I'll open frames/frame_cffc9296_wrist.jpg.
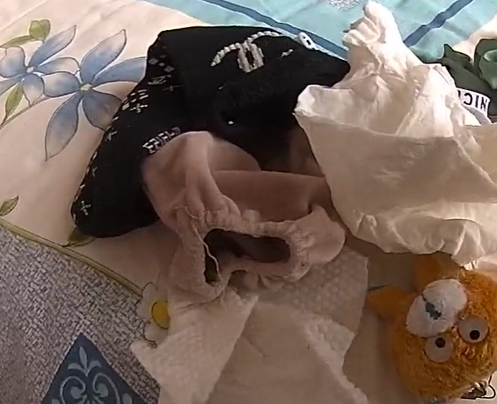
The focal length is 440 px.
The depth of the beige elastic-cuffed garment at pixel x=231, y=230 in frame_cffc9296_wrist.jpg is 172 millimetres.
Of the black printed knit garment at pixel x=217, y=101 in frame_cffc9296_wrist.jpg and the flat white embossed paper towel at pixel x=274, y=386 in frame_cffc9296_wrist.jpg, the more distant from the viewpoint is the black printed knit garment.
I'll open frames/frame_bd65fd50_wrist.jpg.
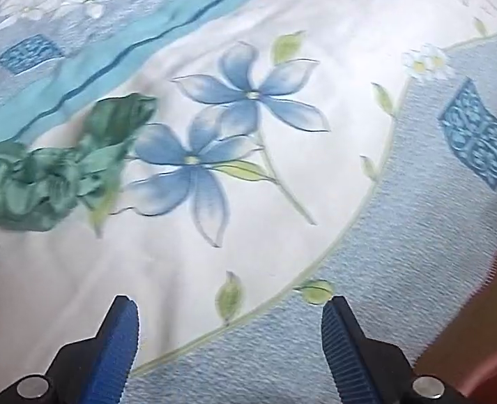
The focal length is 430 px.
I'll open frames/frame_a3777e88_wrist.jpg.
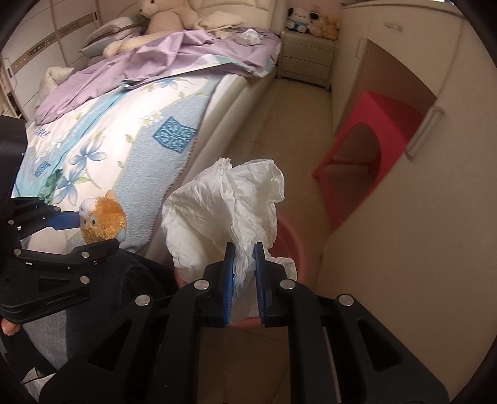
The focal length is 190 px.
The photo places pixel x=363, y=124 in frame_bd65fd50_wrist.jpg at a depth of 356 millimetres.
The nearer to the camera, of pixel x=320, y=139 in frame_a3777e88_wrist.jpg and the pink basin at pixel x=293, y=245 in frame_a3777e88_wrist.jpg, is the pink basin at pixel x=293, y=245 in frame_a3777e88_wrist.jpg.
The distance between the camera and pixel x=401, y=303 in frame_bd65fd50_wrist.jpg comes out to 322 millimetres.
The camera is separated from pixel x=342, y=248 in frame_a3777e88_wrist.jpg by 410 millimetres.
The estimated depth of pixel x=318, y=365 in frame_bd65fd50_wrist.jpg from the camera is 294 millimetres.
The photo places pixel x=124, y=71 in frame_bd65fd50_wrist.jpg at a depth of 398 millimetres.
